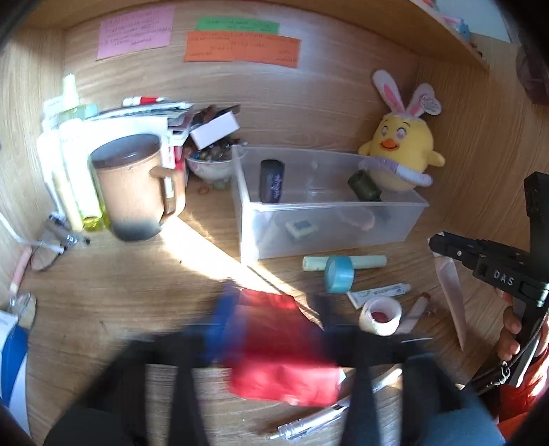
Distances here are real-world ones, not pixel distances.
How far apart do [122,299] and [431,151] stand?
0.549m

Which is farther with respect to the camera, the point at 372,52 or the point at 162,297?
the point at 372,52

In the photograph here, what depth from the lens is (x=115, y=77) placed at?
24.4 centimetres

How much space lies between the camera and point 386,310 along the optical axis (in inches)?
6.80

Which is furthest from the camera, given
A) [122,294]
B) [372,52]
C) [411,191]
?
[372,52]

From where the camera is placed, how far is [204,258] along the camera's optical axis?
0.765 ft

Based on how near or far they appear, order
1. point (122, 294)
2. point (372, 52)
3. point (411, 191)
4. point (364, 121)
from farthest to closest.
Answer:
point (364, 121) > point (372, 52) > point (411, 191) > point (122, 294)

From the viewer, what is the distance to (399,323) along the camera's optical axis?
17.6cm

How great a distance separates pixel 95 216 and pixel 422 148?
1.889 feet

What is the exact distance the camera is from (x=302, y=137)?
43.9cm

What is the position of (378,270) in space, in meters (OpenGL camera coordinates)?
(0.133, -0.060, -0.249)

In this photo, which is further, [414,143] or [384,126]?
[384,126]

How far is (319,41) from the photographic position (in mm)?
307

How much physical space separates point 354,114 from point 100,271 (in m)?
0.549

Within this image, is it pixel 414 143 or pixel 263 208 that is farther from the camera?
pixel 414 143

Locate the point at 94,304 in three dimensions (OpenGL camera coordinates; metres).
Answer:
(-0.187, -0.084, -0.155)

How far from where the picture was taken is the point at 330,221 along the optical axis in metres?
0.226

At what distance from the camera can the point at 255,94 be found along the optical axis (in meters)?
0.357

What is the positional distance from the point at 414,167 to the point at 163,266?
45.4cm

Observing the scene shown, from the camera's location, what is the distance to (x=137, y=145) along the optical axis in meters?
0.190

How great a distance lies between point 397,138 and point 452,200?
0.618ft

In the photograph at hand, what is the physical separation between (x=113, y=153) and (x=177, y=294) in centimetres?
16.2

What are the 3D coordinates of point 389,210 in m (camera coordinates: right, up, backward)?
(0.141, 0.016, -0.238)
